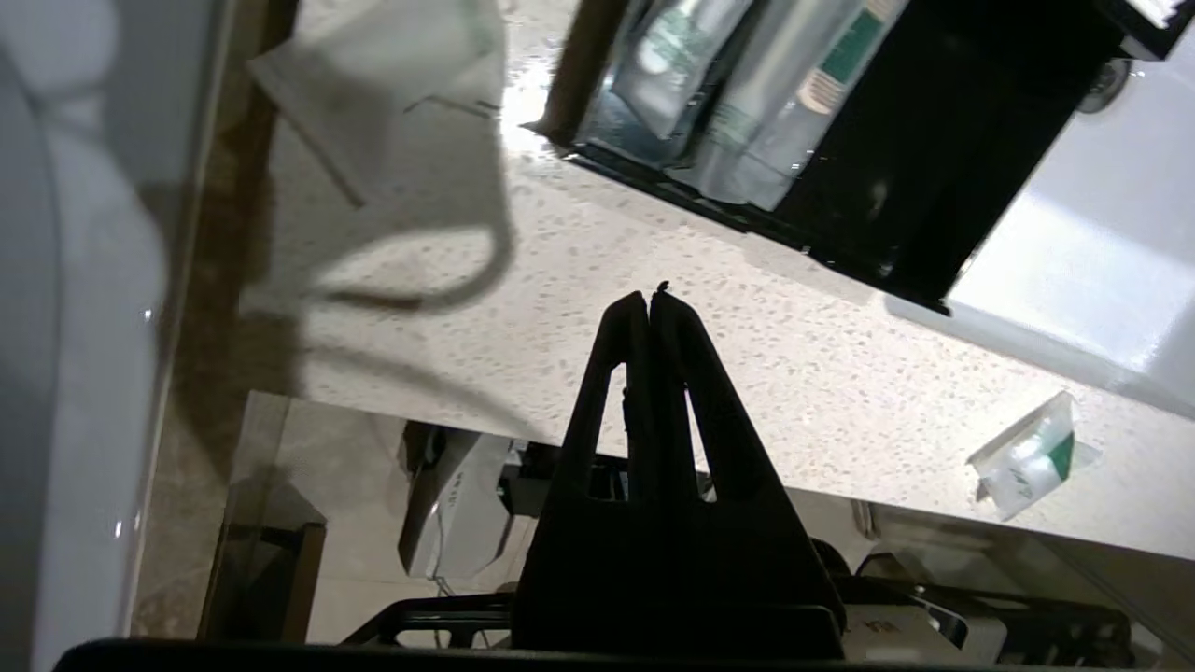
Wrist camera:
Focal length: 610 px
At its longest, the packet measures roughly 81 mm.
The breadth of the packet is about 51 mm.
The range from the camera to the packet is 416 mm.
